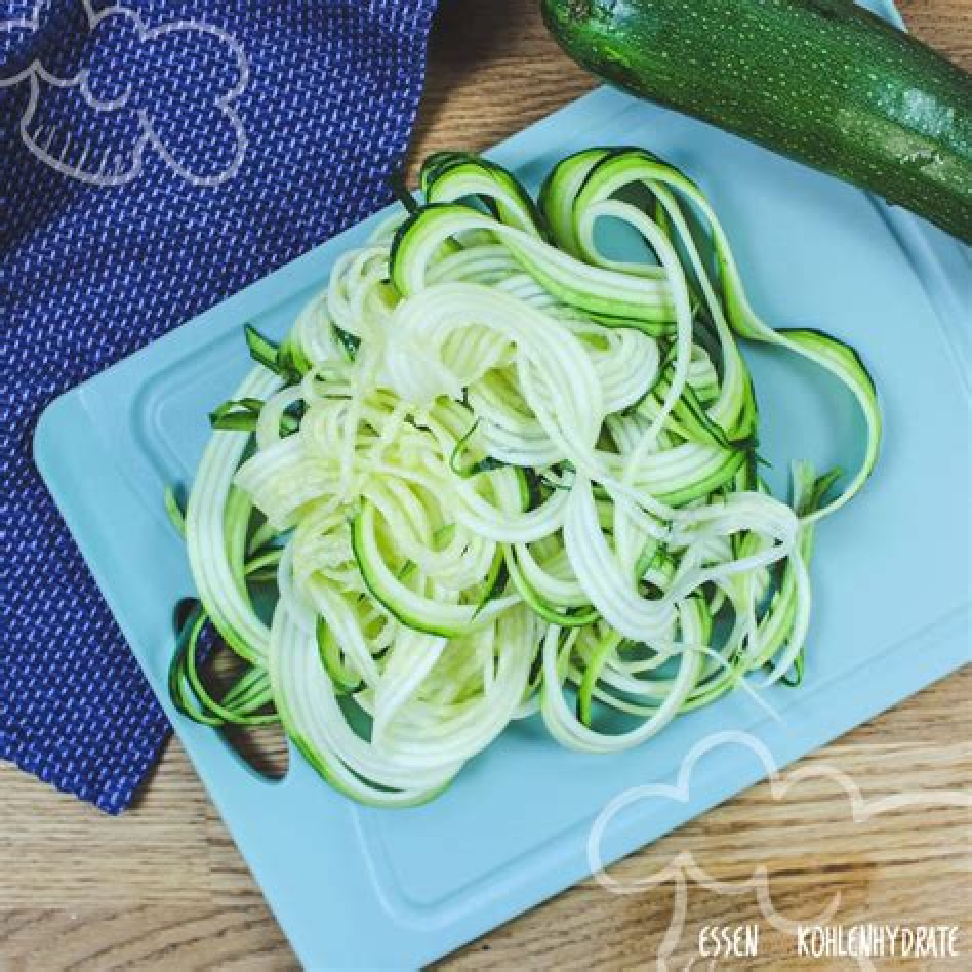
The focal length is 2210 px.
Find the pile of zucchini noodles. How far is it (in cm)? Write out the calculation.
Location: (503, 487)
Edge pixels: (201, 720), (743, 290)
Size in pixels = √((743 - 201)² + (720 - 290)²) = 692 px
Real size ≈ 22.5 cm
Depth = focal length × real size / size in pixels = 2210 × 22.5 / 692 = 71.9 cm
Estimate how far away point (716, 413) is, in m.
0.718
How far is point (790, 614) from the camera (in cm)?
73.2
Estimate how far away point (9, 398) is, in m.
0.760
